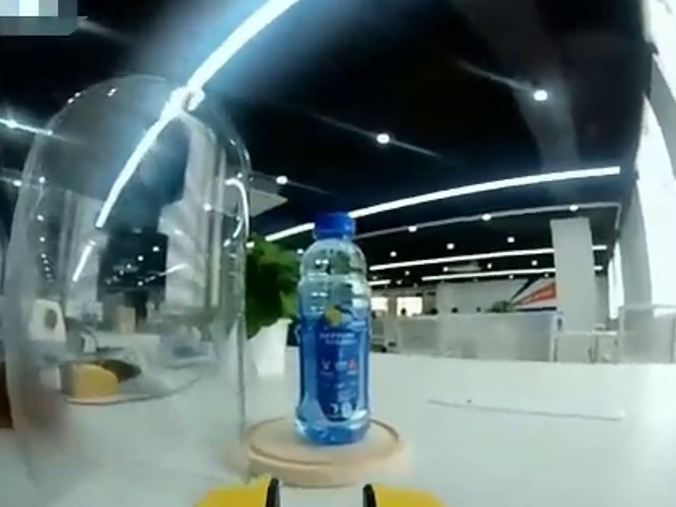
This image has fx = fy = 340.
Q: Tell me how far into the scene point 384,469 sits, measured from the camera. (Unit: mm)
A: 233
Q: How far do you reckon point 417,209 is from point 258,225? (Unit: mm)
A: 2336
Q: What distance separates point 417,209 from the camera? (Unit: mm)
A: 4671
